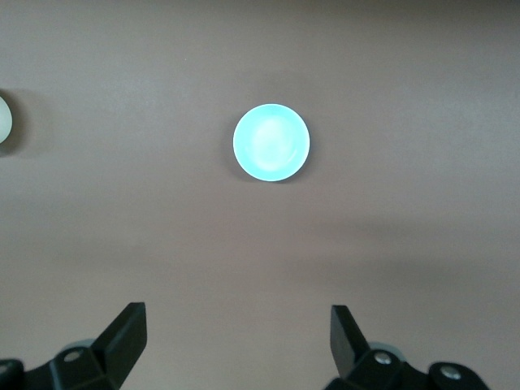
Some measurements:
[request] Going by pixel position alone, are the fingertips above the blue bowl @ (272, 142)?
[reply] No.
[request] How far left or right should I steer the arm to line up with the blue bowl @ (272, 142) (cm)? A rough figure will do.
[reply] 3 centimetres right.
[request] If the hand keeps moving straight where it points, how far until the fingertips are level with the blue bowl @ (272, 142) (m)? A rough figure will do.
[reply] About 0.38 metres.
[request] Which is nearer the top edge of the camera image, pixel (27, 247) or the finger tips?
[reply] Pixel (27, 247).
